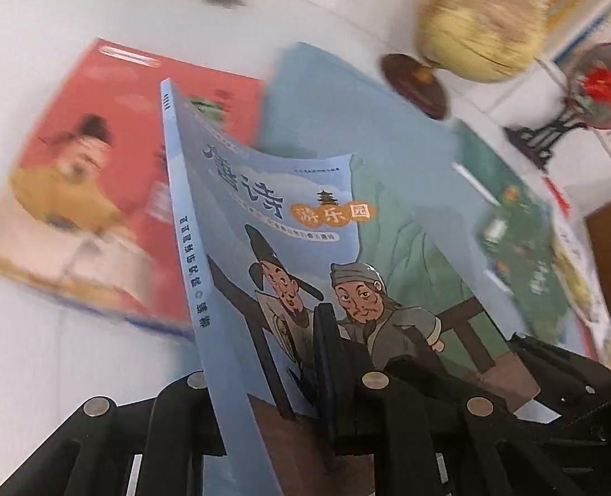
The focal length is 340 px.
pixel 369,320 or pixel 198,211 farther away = Pixel 369,320.
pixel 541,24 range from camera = 27.7 cm.
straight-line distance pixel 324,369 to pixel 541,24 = 45.6 cm.
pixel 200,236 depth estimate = 9.3 cm.
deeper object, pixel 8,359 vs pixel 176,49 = Pixel 176,49.
